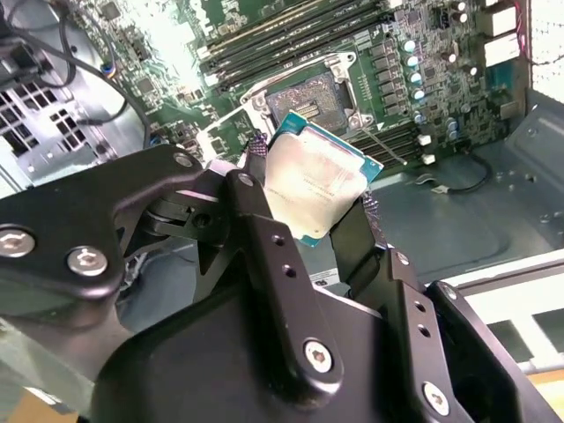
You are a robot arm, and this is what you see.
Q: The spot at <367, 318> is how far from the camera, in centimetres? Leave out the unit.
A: 9
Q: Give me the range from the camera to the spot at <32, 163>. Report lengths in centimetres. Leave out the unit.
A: 27
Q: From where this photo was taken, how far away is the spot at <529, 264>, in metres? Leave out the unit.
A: 0.20
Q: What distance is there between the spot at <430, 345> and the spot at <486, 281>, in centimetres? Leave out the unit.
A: 16
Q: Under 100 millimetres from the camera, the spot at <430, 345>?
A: yes
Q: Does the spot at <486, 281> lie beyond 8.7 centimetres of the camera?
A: yes
